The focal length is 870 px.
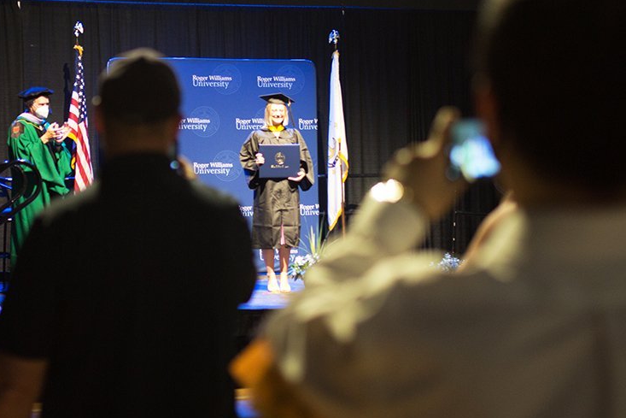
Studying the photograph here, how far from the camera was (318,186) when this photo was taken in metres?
9.99

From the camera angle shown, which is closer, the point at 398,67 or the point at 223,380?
the point at 223,380

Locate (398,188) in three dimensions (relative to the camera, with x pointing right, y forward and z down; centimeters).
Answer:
(7, 69, -2)

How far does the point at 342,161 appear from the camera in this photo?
30.5ft

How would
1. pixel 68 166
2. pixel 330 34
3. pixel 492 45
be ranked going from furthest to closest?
pixel 330 34 → pixel 68 166 → pixel 492 45

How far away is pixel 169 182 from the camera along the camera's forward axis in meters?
1.38

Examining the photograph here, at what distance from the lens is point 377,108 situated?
1057 cm

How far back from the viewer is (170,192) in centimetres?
137

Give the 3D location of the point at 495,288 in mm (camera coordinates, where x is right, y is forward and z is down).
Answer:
(113, 538, 49)

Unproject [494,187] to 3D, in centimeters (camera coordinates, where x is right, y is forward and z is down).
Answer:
(230, 1103, -27)

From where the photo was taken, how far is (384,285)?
0.56 metres

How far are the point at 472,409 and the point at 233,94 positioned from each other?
9.11 meters

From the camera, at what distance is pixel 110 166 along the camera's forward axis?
1361 millimetres

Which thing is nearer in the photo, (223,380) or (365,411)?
(365,411)

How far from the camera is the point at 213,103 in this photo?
372 inches

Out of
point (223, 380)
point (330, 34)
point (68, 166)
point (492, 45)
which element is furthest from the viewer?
point (330, 34)

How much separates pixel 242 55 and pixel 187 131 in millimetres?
1296

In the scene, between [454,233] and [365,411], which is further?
[454,233]

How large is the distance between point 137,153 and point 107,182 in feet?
0.22

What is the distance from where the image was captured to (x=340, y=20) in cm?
1027

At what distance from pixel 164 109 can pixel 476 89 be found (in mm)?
864

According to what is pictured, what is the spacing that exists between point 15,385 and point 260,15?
9216 mm

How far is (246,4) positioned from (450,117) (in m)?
9.58
